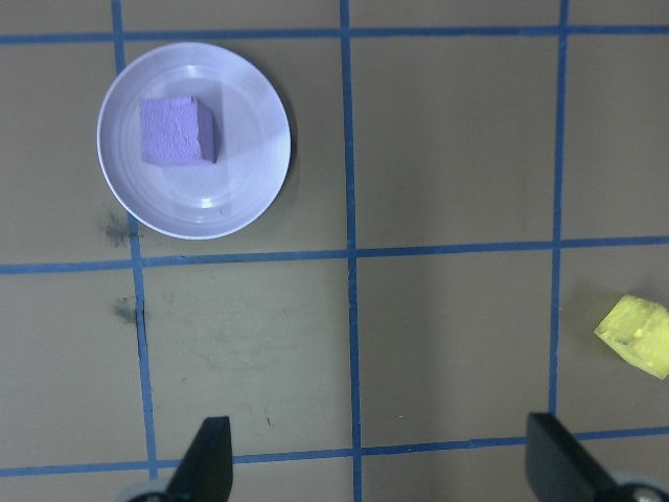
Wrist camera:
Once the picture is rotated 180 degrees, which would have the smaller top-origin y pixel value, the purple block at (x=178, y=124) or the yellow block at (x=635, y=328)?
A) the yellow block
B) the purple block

A) the yellow block

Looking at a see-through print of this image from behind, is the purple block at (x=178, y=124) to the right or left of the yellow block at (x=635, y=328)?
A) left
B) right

B) right

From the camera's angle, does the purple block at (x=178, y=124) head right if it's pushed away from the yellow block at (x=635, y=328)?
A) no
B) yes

A) no

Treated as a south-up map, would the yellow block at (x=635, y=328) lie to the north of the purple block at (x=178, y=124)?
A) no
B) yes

B) yes

